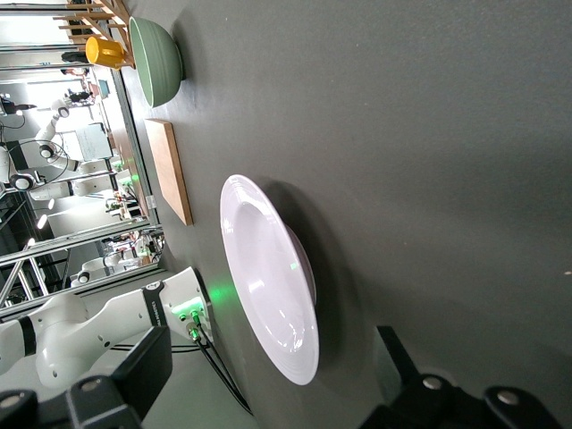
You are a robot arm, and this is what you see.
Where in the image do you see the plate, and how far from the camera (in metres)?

(268, 287), 0.401 metres

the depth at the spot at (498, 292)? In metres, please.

~0.157 metres

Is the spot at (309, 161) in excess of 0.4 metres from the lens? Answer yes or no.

No

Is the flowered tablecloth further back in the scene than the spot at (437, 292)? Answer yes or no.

Flowered tablecloth not visible

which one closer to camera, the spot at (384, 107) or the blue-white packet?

Can't see any blue-white packet

